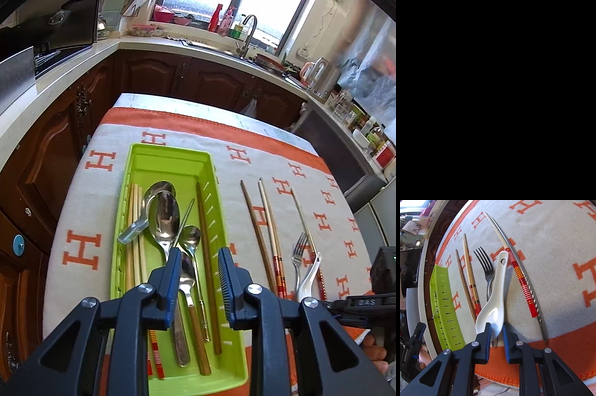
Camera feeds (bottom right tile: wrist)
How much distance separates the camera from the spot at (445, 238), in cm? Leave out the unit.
31.2

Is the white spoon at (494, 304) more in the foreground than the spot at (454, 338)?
Yes.

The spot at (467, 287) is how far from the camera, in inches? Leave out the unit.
7.1

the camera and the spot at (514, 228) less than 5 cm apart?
No.

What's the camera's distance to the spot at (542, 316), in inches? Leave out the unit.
3.6

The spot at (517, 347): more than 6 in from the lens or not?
No.

